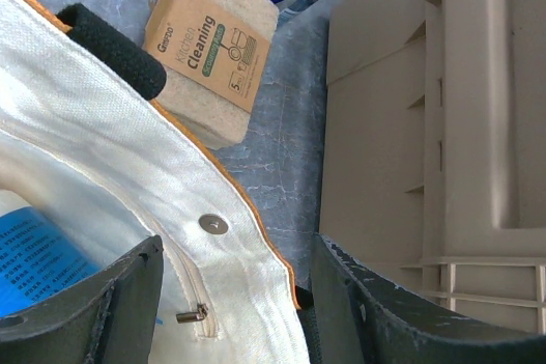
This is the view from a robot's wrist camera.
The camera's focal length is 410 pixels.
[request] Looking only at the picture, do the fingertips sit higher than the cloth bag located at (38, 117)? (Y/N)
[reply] N
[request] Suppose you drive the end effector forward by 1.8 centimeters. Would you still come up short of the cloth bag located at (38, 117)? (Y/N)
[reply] Y
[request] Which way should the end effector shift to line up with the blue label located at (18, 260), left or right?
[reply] left
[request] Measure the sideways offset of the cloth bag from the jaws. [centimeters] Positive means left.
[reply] 6.9
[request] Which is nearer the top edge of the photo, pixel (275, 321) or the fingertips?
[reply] the fingertips
